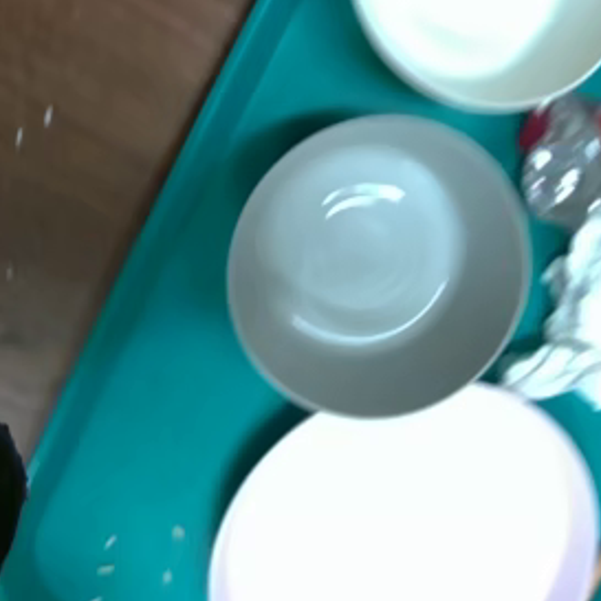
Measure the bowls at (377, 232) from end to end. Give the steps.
Actual span ≈ 12.1 cm
Opposite edges: (377, 115), (377, 417)
Apparent span = 417 − 115 = 302 px
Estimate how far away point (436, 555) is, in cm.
35.4
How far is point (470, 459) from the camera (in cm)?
34.9
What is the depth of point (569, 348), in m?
0.328
